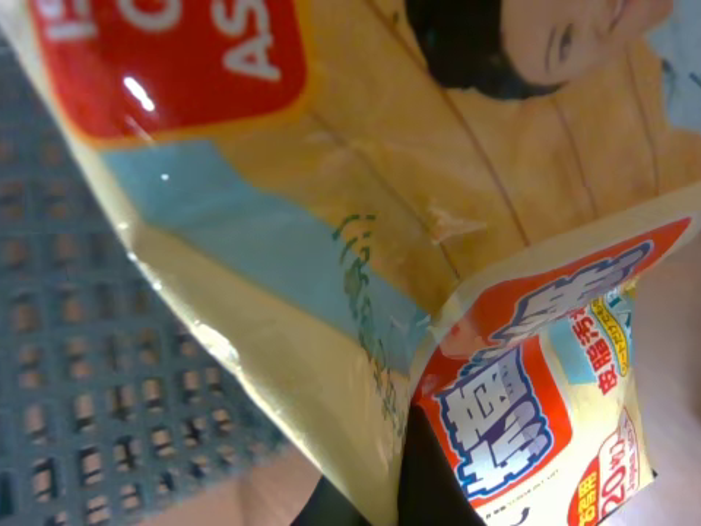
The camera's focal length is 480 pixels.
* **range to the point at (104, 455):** 0.336 meters.
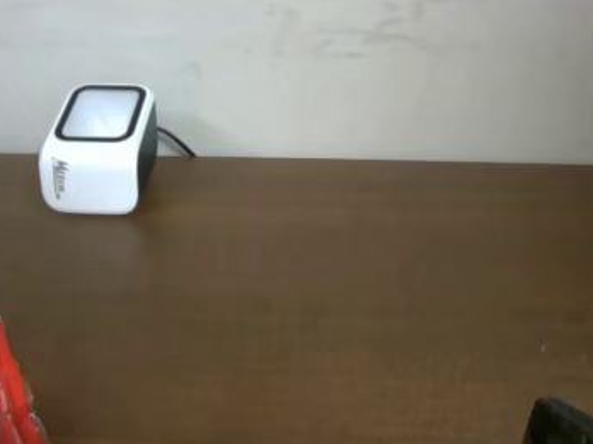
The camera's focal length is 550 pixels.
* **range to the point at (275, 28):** 0.571 meters.
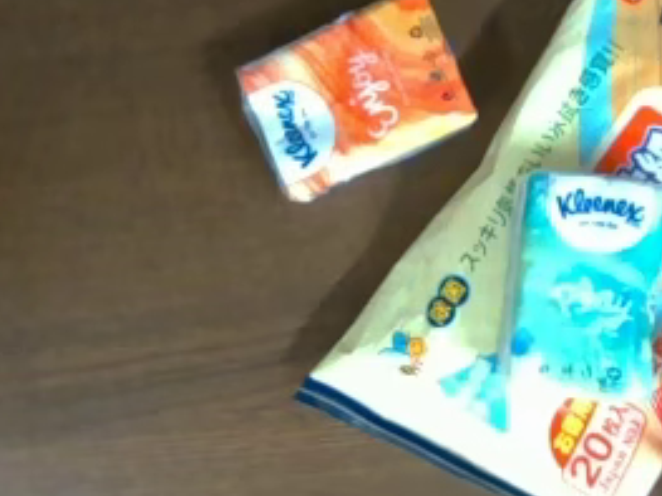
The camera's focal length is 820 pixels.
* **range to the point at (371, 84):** 0.296 meters.
